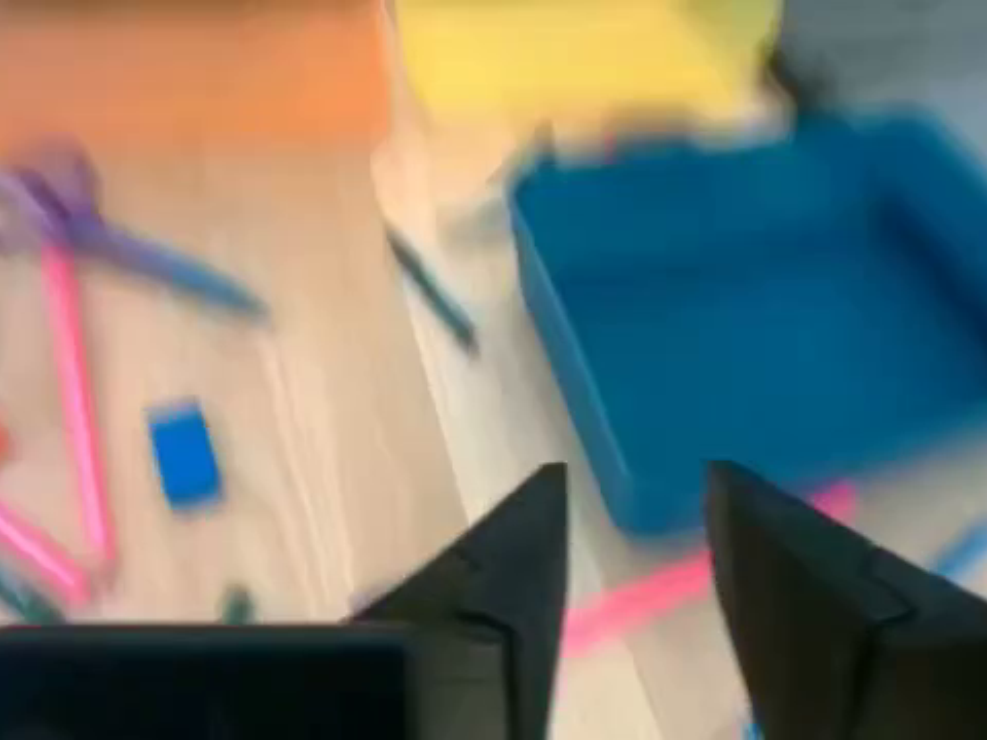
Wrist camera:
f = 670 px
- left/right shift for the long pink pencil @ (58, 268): left: 27 centimeters
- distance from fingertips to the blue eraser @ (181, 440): 25 centimeters
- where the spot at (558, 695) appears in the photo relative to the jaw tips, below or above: below
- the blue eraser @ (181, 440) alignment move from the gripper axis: left: 18 centimeters, down: 7 centimeters
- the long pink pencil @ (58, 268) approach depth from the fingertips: 23 centimeters
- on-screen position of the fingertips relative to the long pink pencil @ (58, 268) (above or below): below
